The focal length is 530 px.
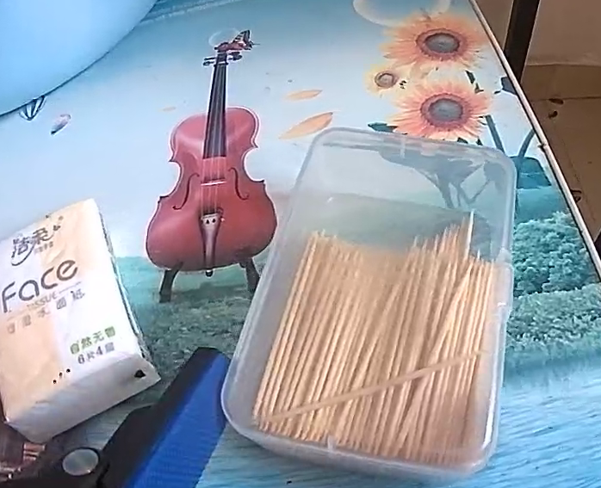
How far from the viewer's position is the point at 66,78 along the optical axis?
232 millimetres

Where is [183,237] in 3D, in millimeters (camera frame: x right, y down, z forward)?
(-40, -2, 178)

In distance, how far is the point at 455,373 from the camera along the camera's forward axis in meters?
0.132

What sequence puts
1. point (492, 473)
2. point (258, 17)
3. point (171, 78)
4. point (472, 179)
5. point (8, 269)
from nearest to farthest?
point (492, 473) → point (8, 269) → point (472, 179) → point (171, 78) → point (258, 17)

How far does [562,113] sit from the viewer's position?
0.909m

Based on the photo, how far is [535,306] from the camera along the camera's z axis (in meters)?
0.145

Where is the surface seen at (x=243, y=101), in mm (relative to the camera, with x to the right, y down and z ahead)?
(-25, -59, 214)

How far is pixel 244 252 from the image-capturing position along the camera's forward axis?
0.171m

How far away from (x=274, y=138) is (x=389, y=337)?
94 millimetres

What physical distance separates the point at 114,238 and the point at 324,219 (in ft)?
0.251

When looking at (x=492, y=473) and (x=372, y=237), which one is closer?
(x=492, y=473)

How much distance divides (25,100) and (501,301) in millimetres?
229

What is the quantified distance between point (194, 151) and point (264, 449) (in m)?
0.115

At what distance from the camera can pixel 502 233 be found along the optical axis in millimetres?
157

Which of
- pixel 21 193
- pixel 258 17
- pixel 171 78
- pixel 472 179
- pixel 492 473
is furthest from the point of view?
pixel 258 17

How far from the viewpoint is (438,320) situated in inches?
5.54

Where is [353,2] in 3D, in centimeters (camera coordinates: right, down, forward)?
(2.3, -12.4, 25.0)

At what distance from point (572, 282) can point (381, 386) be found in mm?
69

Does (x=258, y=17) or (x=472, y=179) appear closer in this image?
(x=472, y=179)

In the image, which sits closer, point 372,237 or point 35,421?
point 35,421

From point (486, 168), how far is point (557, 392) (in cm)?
8.4

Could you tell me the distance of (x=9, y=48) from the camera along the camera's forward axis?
0.194 m

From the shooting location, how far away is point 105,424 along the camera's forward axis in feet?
0.471
